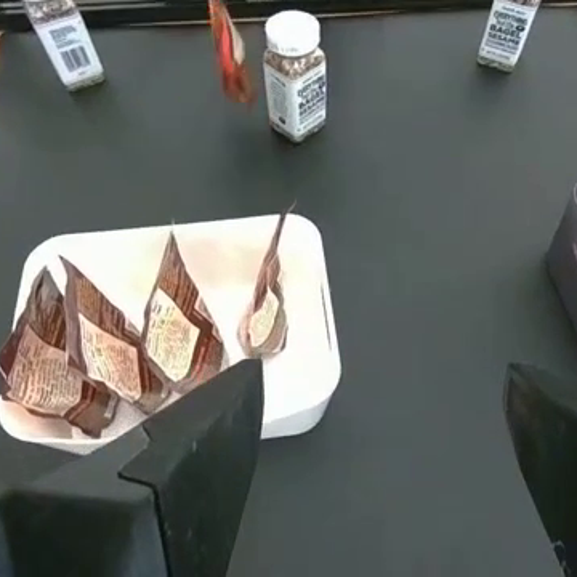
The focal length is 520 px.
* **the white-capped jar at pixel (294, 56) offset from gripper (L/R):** left 0.047 m
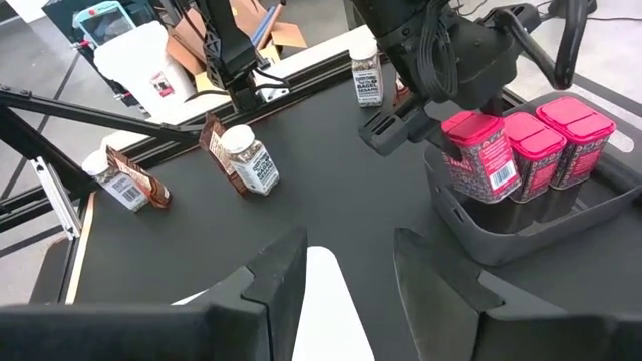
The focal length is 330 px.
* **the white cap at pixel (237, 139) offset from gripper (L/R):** left 0.128 m
